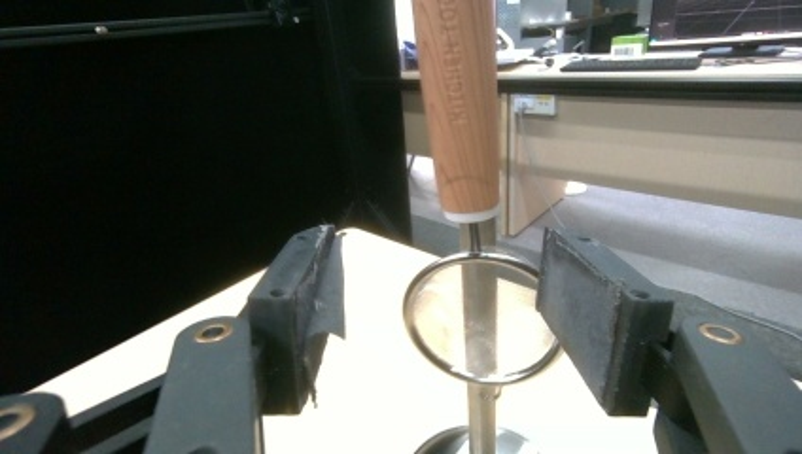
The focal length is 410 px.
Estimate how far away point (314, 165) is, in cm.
141.9
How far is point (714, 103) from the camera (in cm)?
126.5
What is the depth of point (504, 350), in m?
0.19
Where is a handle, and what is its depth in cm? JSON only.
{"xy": [454, 23], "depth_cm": 15.6}
